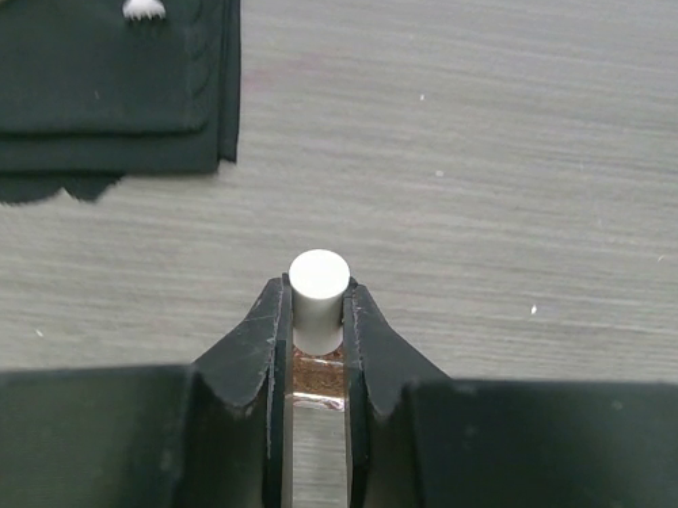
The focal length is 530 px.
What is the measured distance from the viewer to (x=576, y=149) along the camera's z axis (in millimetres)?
320

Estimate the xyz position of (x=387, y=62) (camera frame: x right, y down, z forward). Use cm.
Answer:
(3.2, -12.5, 34.4)

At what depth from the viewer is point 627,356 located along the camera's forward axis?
0.24 metres

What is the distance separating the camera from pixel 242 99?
308 mm

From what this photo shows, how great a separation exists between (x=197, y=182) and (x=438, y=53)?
0.19 metres

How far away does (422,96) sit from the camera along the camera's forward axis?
32.9 cm

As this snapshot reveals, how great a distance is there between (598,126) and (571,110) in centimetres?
2.0

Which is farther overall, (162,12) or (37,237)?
(162,12)

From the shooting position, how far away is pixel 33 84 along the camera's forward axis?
0.28 metres

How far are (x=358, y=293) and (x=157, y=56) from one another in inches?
9.51

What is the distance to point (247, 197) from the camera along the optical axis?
267mm

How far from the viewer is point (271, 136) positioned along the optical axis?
0.29m

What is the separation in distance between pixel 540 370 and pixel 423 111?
0.17 metres

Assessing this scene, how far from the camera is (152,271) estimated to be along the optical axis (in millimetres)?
237

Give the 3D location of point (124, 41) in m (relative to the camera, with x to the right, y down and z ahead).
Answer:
(-0.129, -0.128, 0.311)

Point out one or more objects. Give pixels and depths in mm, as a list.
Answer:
- white cap (319,279): 132 mm

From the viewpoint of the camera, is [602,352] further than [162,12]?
No
